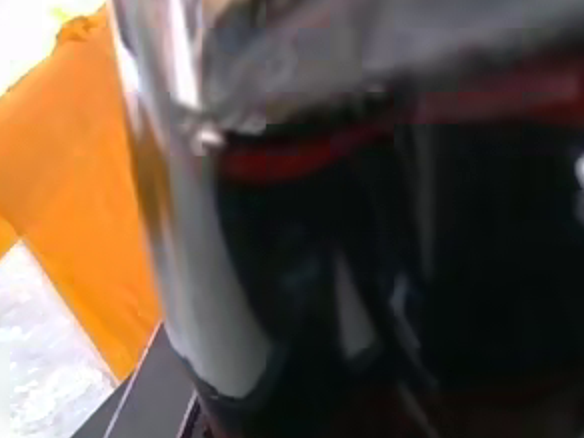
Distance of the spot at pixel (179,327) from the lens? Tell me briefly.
6.0 centimeters or so.

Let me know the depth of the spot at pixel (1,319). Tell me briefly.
Looks like 13.5 centimeters.

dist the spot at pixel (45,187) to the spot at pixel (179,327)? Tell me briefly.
Close to 7.8 centimeters.

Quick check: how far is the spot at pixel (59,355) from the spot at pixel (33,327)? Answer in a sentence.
That's roughly 0.9 centimeters.

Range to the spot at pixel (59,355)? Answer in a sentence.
I'd estimate 14.5 centimeters.

